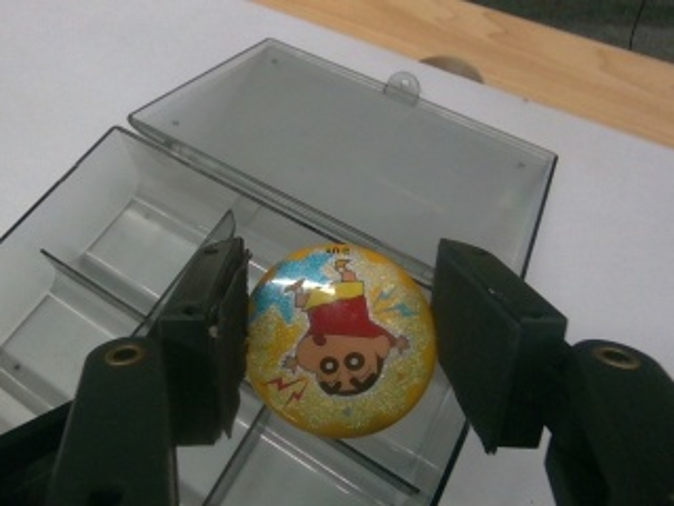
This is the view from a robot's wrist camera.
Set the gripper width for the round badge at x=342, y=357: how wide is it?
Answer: 3.5 cm
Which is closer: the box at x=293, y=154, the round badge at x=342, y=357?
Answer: the round badge
